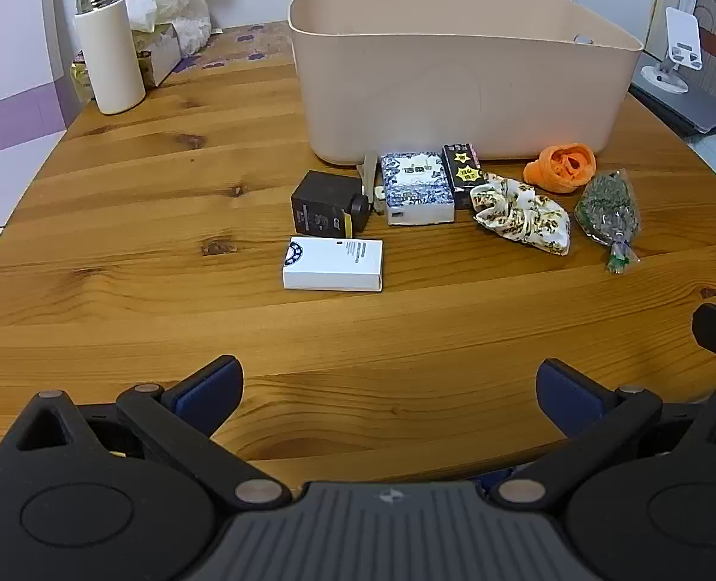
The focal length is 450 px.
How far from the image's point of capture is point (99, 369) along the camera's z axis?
24.0 cm

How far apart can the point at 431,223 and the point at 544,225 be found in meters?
0.08

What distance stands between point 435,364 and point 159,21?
607 millimetres

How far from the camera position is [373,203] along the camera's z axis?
12.66 inches

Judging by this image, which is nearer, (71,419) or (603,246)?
(71,419)

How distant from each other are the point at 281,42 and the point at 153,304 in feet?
1.59

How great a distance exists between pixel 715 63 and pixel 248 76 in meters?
0.90

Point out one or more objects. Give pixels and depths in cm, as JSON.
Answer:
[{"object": "bin", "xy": [451, 83], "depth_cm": 29.0}, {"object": "counter", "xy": [150, 197], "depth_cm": 34.8}]

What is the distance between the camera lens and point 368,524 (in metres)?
0.06

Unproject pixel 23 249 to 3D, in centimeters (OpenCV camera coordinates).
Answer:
(-29.8, -2.9, 31.4)

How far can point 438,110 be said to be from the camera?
30.7cm

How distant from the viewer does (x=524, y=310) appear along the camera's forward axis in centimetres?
26.0

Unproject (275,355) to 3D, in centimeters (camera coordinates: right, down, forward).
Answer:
(-4.6, 3.7, 24.7)

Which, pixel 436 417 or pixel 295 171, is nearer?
pixel 436 417

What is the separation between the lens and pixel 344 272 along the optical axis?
0.27 m

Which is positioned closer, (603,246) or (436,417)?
(436,417)

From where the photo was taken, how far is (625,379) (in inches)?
8.77

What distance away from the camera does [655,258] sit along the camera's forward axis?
0.930 ft
